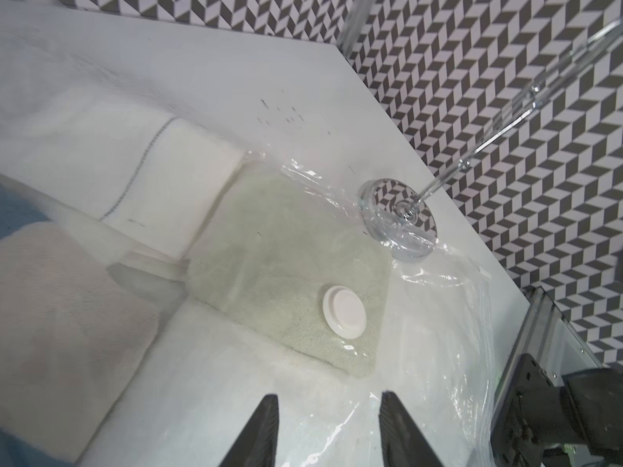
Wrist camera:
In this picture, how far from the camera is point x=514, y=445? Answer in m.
0.310m
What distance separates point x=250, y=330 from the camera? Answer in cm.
23.5cm
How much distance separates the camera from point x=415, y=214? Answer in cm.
44.4cm
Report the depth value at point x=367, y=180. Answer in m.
0.455m
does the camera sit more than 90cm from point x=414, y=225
no
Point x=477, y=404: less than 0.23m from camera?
no
